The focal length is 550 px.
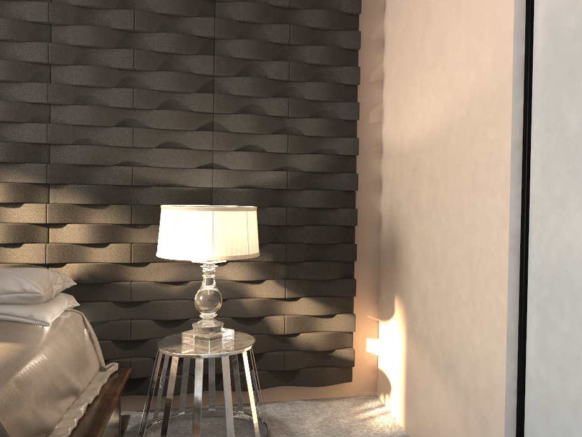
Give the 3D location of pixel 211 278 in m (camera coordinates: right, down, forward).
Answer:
(-0.36, 0.28, 2.58)

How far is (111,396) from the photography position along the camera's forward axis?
8.23ft

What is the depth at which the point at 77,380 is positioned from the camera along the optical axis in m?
2.44

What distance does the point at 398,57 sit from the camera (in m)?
2.87

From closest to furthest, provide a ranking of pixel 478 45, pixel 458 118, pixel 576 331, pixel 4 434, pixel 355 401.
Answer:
pixel 576 331, pixel 4 434, pixel 478 45, pixel 458 118, pixel 355 401

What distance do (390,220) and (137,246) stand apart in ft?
4.40

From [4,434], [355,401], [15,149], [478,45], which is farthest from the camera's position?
[355,401]

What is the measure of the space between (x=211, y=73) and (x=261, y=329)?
140 centimetres

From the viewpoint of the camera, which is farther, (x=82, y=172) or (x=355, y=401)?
(x=355, y=401)

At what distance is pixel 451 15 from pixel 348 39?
938 mm

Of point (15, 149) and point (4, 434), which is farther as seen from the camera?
point (15, 149)

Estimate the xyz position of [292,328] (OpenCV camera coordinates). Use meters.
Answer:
(0.01, 0.61, 3.05)

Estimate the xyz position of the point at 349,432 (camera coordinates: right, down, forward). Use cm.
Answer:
(29, 105, 271)

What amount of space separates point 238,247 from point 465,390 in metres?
1.10

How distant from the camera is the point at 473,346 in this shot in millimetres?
1969

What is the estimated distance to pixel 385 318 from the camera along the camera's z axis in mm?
3066

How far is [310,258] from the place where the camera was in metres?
3.07

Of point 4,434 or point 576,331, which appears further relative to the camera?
point 4,434

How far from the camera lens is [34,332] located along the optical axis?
2.32 m

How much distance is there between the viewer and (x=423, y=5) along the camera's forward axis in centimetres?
251

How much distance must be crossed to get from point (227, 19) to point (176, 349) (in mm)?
1704

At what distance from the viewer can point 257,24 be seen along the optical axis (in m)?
2.99

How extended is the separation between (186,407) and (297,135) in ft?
5.26
